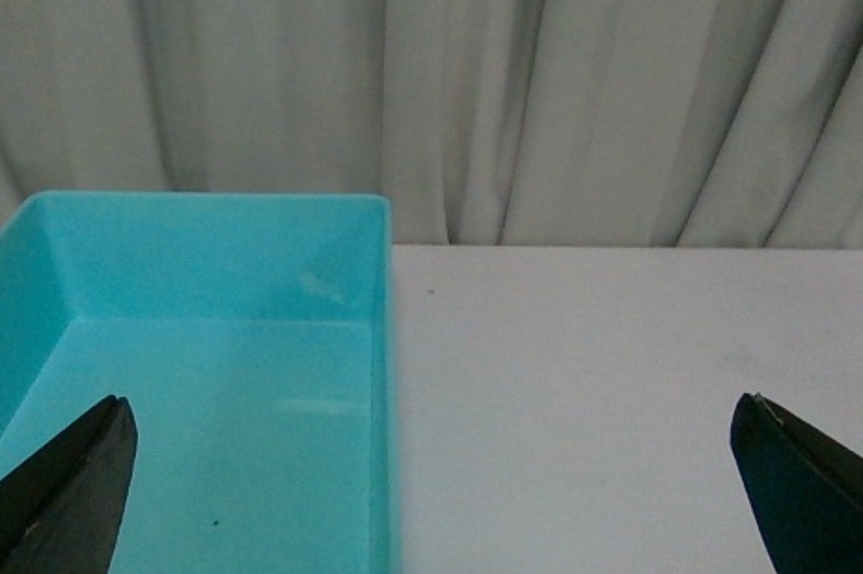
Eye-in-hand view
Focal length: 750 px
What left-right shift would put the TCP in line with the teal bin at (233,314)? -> 3.5 in to the left.
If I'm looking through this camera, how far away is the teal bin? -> Approx. 19.6 in.
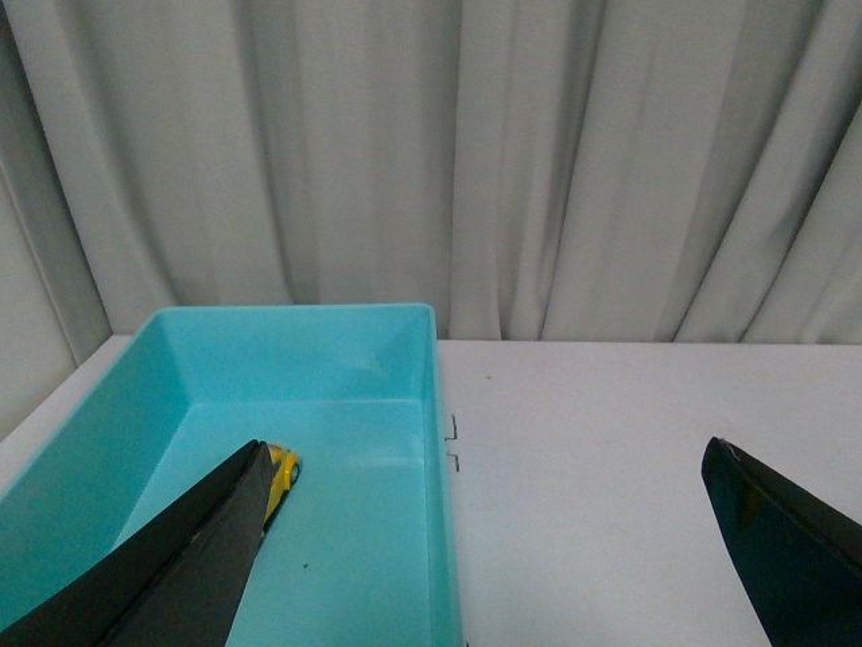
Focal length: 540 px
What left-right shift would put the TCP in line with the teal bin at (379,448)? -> 2.1 in to the left.
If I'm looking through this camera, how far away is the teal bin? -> Approx. 18.0 in.
